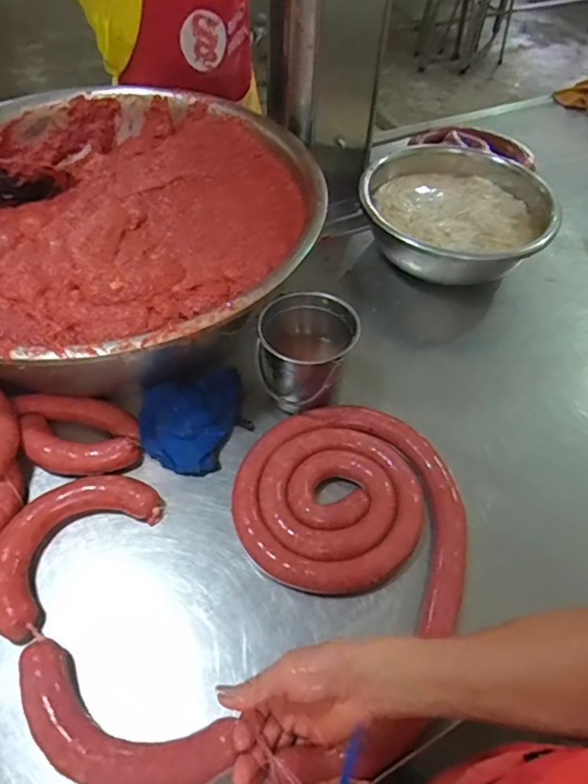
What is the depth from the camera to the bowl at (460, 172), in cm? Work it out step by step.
Edges: (364, 212), (560, 212)
True size across the view ≈ 36.3 cm
Size in pixels = 560 - 364 = 196 px
Focal length ≈ 540 px
Depth = focal length · true size / size in pixels = 540 · 36.3 / 196 = 100.0 cm
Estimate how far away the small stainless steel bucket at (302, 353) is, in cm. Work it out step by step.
Edges: (308, 291), (308, 409)
True size across the view ≈ 16.3 cm
Size in pixels = 409 - 291 = 118 px
Depth = focal length · true size / size in pixels = 540 · 16.3 / 118 = 74.6 cm
